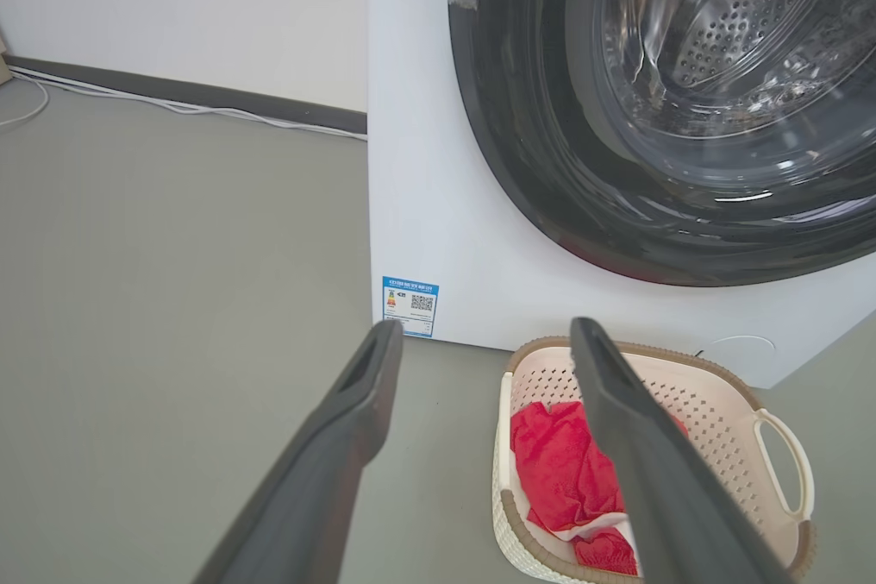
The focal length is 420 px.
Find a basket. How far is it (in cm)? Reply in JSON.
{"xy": [696, 387], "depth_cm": 49.0}
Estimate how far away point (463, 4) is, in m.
0.28
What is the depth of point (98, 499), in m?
0.41
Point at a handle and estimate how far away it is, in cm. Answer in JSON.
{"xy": [765, 417], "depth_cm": 43.9}
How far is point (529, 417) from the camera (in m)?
0.51
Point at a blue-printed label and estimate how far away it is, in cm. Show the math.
Pixel: (409, 295)
Opposite edges: (383, 304), (435, 311)
Size in pixels = √((435 − 383)² + (311 − 304)²) = 52 px
Actual size ≈ 6.8 cm
Distance from the camera = focal length × actual size ÷ size in pixels = 420 × 6.8 ÷ 52 = 54.9 cm
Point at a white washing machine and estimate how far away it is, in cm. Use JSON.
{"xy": [688, 153], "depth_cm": 38.5}
